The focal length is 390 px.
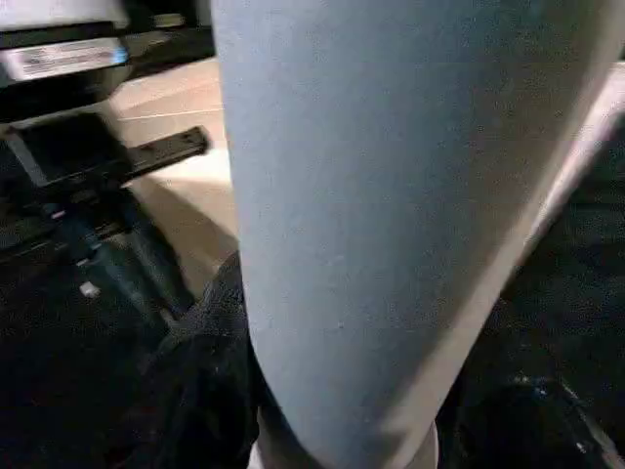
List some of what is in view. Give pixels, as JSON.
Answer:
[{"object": "leg", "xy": [371, 216]}]

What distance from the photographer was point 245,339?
70mm

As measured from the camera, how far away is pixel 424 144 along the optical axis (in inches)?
1.65

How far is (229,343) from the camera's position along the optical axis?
0.225 ft

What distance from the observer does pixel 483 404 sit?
6.4 cm

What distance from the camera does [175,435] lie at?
55 mm

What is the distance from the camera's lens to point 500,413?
0.06m
